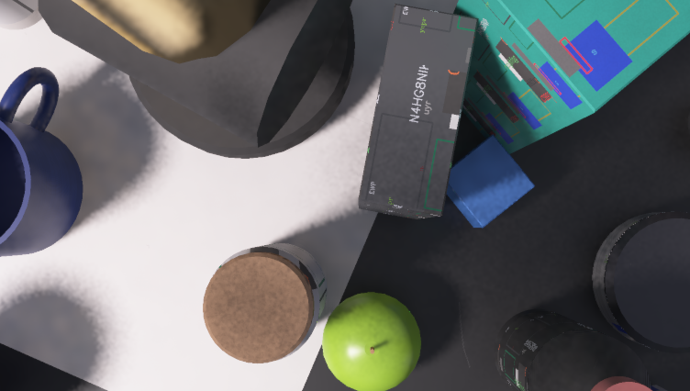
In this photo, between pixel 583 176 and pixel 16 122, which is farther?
pixel 583 176

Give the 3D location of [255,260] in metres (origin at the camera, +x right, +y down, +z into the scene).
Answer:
(-0.045, 0.032, 0.400)

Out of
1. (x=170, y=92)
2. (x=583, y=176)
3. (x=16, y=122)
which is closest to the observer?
(x=170, y=92)

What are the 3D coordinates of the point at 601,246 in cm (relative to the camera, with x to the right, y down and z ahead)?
(16.2, 3.2, 51.0)

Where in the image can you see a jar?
[264, 302]

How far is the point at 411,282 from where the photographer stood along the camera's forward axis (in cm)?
51.8

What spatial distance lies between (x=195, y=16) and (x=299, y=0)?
0.065 meters

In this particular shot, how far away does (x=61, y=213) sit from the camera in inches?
19.48

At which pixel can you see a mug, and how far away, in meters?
(1, 177), 0.521 meters

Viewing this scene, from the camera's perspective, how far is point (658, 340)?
0.479m

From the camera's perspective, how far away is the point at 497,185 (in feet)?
1.572

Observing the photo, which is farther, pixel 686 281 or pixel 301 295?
pixel 686 281

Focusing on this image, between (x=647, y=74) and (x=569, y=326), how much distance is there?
0.624 feet

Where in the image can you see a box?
(417, 113)

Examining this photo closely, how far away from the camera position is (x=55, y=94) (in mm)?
496

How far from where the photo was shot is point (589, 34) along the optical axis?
31.5 cm

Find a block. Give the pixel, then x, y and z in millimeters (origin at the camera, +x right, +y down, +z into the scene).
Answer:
(486, 183), at (84, -7, 479)

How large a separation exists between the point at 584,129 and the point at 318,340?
0.219m

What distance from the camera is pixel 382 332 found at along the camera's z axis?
463 millimetres

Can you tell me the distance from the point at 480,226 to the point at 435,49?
0.161 meters

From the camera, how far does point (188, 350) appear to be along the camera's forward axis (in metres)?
0.518
